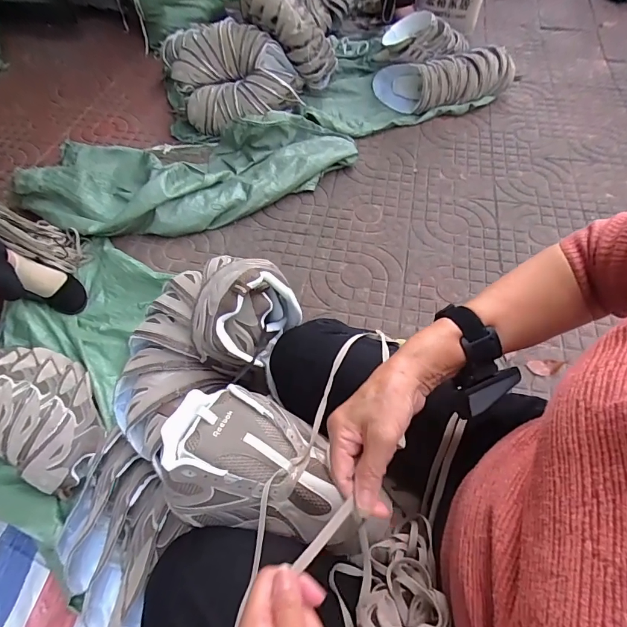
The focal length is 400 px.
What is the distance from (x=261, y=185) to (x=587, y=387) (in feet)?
3.391

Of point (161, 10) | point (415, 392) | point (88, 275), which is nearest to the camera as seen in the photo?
point (415, 392)

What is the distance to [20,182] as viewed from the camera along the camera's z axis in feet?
3.402

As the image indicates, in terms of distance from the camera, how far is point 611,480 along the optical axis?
0.204 m

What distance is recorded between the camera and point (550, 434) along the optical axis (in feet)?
0.822

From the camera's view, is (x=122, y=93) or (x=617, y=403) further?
(x=122, y=93)

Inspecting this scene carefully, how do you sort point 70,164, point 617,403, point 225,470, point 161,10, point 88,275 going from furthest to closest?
point 161,10 → point 70,164 → point 88,275 → point 225,470 → point 617,403

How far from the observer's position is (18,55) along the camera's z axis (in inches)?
55.11

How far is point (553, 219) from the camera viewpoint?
3.770 ft

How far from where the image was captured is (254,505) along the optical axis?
0.428 meters

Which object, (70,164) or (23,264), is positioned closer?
(23,264)

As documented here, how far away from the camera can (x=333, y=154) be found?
1212 millimetres

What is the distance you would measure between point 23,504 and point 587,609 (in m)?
0.819

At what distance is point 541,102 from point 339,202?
0.950 metres

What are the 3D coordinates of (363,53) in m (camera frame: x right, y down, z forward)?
(0.202, -1.056, 1.616)

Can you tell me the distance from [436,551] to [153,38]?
1818mm

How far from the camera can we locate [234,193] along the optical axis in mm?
1122

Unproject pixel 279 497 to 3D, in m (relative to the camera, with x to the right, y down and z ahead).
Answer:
(-0.037, 0.200, 0.432)

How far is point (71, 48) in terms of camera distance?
1431 millimetres

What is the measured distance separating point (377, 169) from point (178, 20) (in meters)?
0.987

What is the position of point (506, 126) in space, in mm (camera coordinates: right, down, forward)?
(683, -661, 1405)

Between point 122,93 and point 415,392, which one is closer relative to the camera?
point 415,392

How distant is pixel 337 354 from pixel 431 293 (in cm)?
58.2
